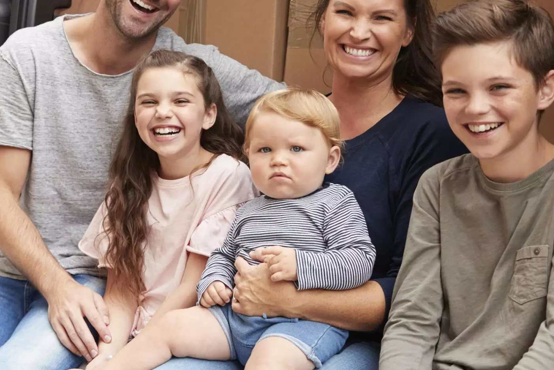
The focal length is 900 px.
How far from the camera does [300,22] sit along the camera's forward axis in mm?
2625

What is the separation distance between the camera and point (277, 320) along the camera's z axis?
1.78 meters

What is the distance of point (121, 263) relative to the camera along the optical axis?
2.03m

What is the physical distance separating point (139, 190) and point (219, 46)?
0.83 metres

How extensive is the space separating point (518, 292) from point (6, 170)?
1263 mm

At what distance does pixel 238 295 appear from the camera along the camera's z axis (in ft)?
5.89

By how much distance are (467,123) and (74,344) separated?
964mm

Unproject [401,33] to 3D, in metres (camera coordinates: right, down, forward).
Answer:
(0.28, -0.34, 2.05)

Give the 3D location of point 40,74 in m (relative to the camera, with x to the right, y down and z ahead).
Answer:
(-0.59, -0.27, 2.19)

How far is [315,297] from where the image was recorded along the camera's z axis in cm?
178

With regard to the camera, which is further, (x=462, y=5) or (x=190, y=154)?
(x=190, y=154)

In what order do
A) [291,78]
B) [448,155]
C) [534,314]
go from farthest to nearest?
[291,78] > [448,155] > [534,314]

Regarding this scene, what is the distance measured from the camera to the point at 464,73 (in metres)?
1.61

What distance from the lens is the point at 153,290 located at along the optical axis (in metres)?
2.05

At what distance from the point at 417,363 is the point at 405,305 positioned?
111 millimetres

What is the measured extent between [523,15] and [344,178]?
0.55 metres

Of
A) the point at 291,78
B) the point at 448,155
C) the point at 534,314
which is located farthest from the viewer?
the point at 291,78

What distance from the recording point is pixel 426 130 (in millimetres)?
1959

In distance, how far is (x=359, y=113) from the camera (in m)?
2.08

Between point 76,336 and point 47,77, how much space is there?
660 millimetres

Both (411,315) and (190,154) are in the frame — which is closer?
(411,315)

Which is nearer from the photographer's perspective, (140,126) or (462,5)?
(462,5)

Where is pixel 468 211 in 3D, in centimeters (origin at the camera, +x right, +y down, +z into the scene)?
(35, 5, 168)
